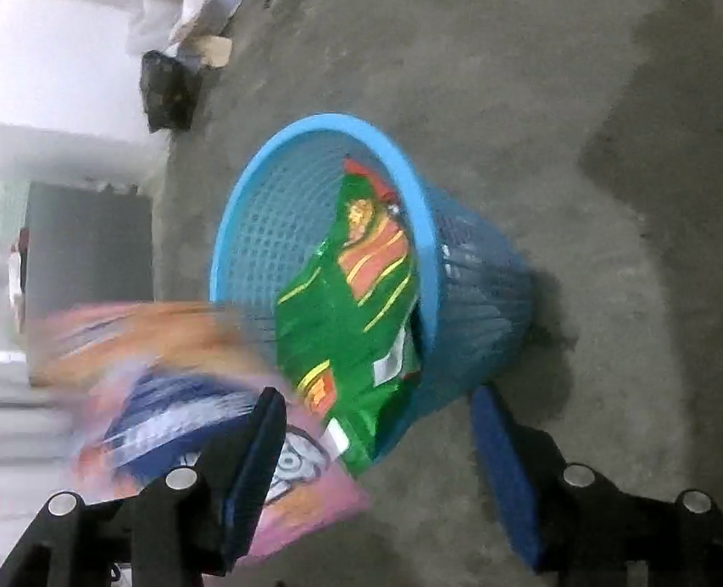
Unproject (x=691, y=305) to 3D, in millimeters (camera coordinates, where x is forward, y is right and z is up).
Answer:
(270, 264, -10)

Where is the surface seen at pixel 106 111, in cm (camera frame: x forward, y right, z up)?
(106.6, -79.2, 55.7)

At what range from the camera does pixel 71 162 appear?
3.477 feet

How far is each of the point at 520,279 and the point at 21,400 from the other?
140.4cm

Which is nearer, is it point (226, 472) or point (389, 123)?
point (226, 472)

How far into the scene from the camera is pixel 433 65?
0.462 meters

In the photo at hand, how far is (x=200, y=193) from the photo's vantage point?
3.093 ft

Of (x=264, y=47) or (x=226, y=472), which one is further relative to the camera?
(x=264, y=47)

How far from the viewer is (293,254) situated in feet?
1.310

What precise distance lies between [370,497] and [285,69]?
0.720 metres

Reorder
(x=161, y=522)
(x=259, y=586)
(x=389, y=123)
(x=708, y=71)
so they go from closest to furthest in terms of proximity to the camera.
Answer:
(x=161, y=522) < (x=708, y=71) < (x=389, y=123) < (x=259, y=586)

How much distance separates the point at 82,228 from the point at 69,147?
256mm

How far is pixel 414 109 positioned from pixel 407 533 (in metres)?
0.523

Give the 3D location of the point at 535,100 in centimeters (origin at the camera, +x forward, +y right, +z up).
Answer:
(36.8, 17.1, 19.2)

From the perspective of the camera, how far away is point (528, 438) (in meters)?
0.087

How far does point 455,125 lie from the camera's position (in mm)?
439

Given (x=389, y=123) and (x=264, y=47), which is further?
(x=264, y=47)

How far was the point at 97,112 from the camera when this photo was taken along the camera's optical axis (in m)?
1.044

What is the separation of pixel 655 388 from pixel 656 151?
0.661ft

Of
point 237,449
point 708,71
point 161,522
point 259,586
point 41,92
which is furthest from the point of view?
point 41,92

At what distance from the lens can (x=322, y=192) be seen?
355 millimetres

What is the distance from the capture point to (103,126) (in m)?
1.055

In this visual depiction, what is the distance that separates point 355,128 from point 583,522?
0.760 ft
